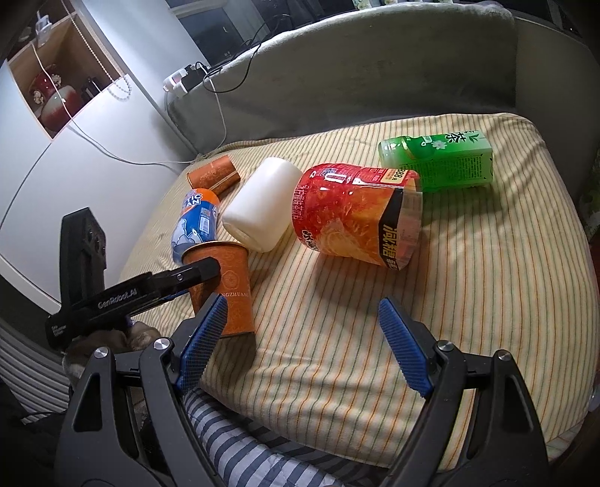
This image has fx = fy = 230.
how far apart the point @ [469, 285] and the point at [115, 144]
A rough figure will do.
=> Roughly 781 mm in a straight line.
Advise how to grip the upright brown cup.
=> Grip it gently around its sides so that it doesn't get crushed or tip over.
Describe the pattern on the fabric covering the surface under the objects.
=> Thin colored stripes on cream
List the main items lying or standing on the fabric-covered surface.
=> Two brown cups, blue-and-orange container, white cylinder, red package, green bottle
